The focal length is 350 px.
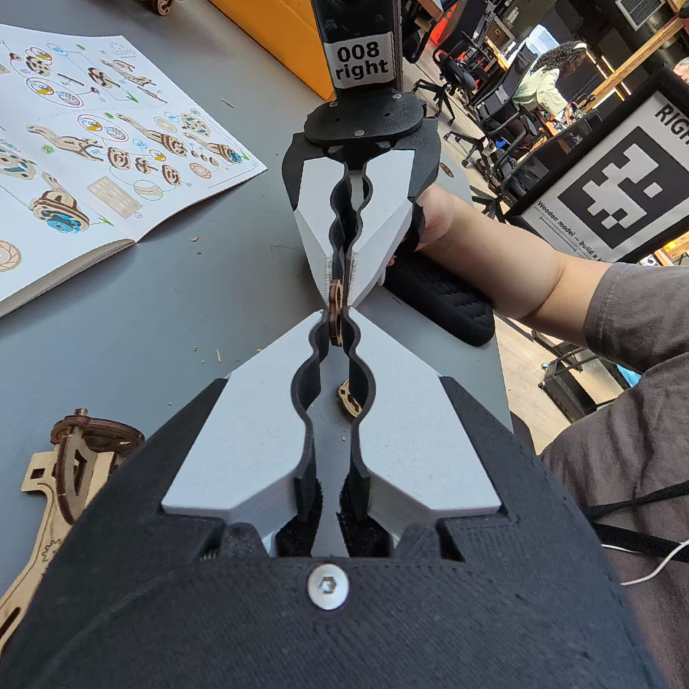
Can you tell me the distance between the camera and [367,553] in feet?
0.589

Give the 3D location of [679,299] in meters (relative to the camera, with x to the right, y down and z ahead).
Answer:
(0.324, -0.044, 0.341)

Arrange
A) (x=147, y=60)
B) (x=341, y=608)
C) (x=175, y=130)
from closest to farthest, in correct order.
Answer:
(x=341, y=608) → (x=175, y=130) → (x=147, y=60)

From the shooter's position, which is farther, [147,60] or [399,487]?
[147,60]

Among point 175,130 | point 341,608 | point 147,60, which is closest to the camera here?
point 341,608

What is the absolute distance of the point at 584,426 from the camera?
37.5 centimetres

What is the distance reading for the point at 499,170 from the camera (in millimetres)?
2791

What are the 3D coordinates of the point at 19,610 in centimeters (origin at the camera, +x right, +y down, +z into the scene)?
(-9.5, 7.8, 10.2)

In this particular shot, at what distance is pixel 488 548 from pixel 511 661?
1.6cm

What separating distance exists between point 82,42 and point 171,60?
0.071 metres

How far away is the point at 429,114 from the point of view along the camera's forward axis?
3.957m

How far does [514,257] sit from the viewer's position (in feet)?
1.233

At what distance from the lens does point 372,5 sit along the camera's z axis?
7.00 inches

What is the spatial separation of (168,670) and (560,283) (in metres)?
0.475

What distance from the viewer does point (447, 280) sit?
364mm

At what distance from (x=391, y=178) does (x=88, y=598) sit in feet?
0.632

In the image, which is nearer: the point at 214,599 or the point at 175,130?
the point at 214,599

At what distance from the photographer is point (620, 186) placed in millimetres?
650

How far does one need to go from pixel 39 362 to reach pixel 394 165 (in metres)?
0.189

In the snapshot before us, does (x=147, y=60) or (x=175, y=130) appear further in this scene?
(x=147, y=60)

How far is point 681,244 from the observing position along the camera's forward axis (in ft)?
12.651

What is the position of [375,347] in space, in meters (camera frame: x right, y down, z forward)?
(0.010, 0.001, 0.108)

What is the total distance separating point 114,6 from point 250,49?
0.147 m
